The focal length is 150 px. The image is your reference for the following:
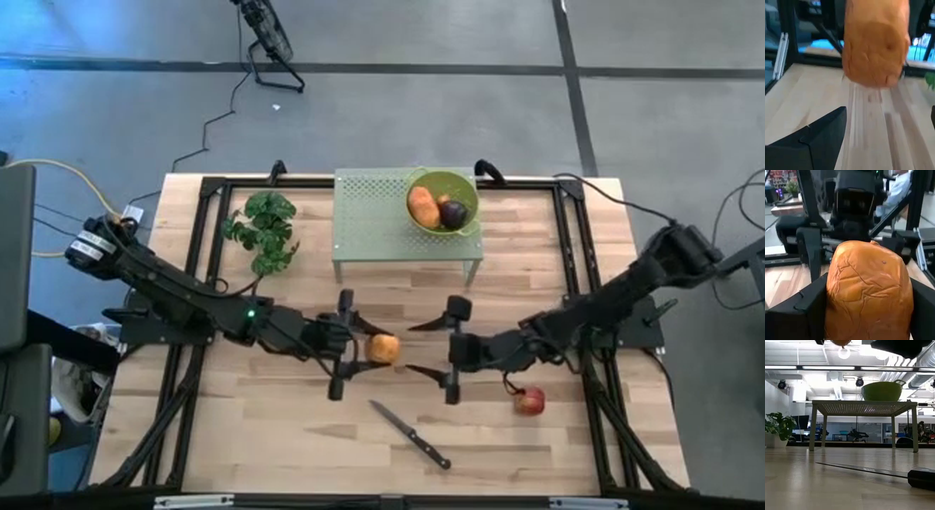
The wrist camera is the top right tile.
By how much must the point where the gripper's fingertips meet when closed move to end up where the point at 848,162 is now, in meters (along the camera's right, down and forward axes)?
(-0.034, 0.129, 0.191)

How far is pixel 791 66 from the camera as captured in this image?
1.947 ft

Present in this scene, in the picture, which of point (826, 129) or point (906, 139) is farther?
point (906, 139)

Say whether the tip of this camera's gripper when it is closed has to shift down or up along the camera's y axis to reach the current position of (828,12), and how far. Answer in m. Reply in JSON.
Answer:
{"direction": "up", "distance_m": 0.093}

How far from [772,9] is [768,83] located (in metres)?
1.588

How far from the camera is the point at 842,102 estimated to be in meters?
0.443

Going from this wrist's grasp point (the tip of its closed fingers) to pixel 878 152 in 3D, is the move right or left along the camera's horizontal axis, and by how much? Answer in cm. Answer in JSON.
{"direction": "right", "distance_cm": 2.8}

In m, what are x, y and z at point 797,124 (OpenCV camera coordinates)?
(-0.116, 0.089, 0.370)

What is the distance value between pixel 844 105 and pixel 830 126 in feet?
1.167

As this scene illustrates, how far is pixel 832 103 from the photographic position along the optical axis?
43.7cm

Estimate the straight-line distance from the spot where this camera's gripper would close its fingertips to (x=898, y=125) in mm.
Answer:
300

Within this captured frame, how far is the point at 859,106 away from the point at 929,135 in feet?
0.650

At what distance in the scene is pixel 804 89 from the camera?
1.578 ft

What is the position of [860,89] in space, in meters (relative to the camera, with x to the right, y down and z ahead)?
(0.035, 0.015, 0.503)

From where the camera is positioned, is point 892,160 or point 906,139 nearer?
point 892,160

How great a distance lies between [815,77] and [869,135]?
11.32 inches

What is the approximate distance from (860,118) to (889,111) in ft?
0.290

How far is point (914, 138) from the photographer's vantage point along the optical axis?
1.133 ft

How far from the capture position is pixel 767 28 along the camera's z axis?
1.973 m

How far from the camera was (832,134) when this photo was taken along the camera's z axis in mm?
83

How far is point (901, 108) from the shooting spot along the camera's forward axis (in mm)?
436

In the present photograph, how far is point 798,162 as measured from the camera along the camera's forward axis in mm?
55

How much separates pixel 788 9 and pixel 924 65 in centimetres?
59.6

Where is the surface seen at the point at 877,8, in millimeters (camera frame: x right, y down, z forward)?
(17, -45, 89)

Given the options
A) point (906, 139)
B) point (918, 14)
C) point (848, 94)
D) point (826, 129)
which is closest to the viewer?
point (826, 129)

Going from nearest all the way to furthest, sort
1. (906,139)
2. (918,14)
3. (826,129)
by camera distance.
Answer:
(826,129), (918,14), (906,139)

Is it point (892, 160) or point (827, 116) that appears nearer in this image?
point (827, 116)
